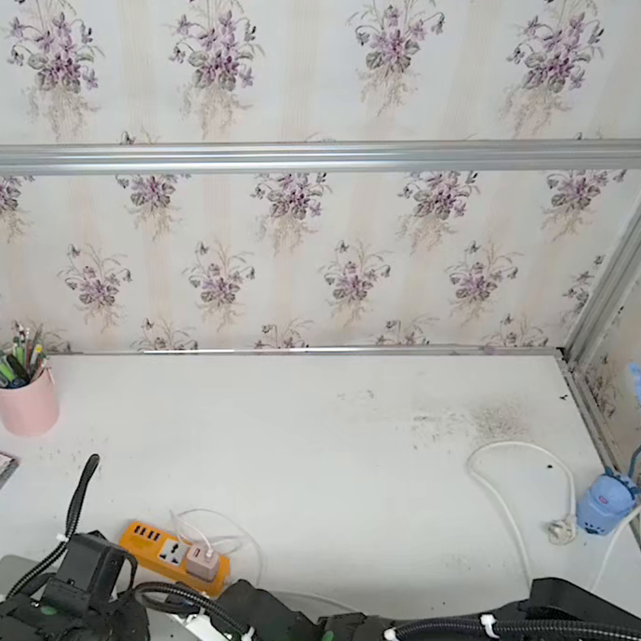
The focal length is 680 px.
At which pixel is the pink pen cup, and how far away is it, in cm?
(33, 410), 106.2 cm
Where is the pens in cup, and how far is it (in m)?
(14, 369), 1.022 m
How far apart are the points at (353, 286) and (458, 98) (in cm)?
33.5
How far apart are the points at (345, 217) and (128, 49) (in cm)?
40.0
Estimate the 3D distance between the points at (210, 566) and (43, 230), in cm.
59.5
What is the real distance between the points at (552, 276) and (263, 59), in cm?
61.0
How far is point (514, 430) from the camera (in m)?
1.116
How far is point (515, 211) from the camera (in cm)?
107.2
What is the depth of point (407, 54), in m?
0.897
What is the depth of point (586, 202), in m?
1.048
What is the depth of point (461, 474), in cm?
105.5
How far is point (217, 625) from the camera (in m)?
0.666
